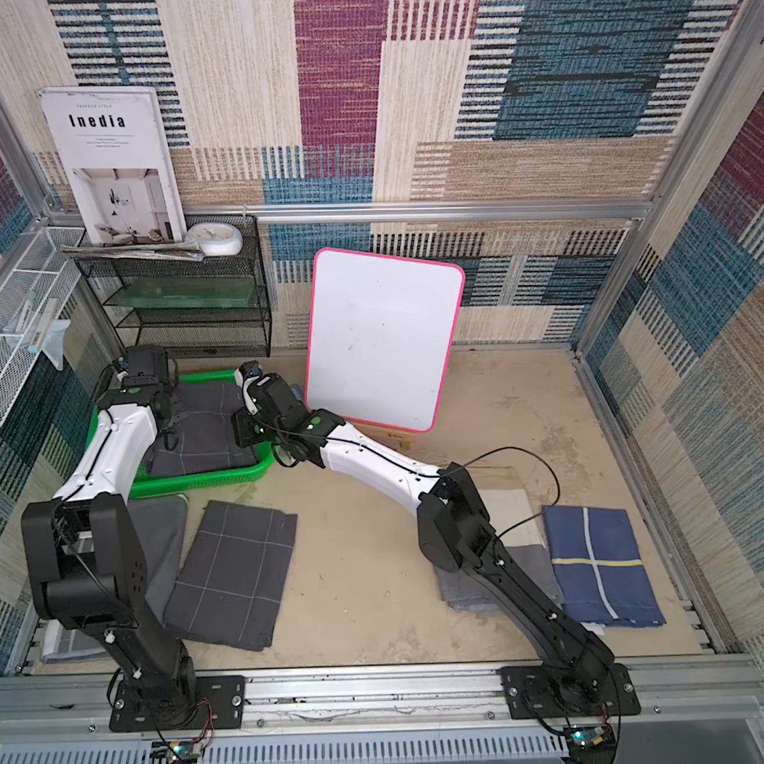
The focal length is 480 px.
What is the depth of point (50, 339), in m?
0.793
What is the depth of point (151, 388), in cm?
66.6
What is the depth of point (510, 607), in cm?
65.1
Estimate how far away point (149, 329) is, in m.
1.207
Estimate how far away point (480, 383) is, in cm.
117.1
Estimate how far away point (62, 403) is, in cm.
101.1
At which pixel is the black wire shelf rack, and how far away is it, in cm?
(215, 305), 95.3 cm
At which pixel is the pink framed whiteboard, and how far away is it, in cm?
(403, 337), 95.4 cm
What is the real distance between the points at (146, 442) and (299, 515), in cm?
40.4
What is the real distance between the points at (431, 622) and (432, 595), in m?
0.043
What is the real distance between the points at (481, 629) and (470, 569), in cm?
25.1
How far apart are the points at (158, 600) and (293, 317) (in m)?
0.684
